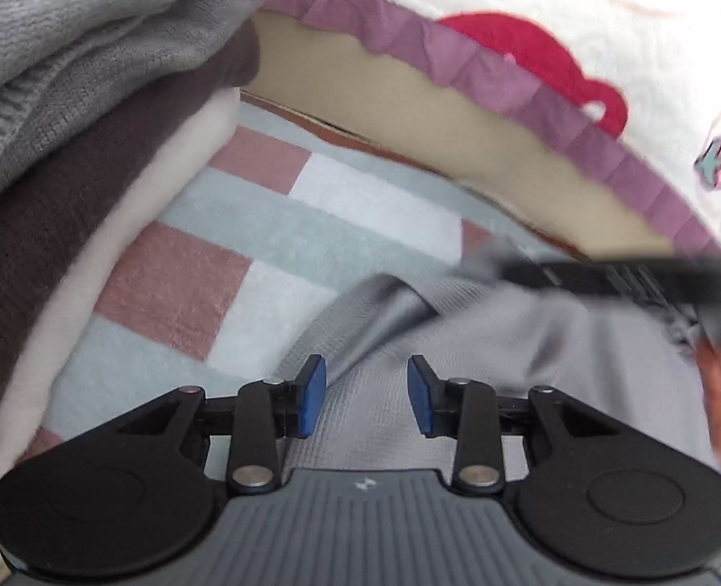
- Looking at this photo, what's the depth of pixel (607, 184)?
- The camera is 31.2 centimeters from pixel (607, 184).
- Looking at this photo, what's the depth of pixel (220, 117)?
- The camera is 22.1 centimeters from pixel (220, 117).
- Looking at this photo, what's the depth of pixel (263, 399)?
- The camera is 9.0 centimeters from pixel (263, 399).
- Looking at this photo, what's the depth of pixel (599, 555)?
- The camera is 3.9 centimeters from pixel (599, 555).
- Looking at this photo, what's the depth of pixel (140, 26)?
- The camera is 8.7 centimeters from pixel (140, 26).
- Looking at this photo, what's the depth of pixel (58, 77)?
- The camera is 6.6 centimeters from pixel (58, 77).
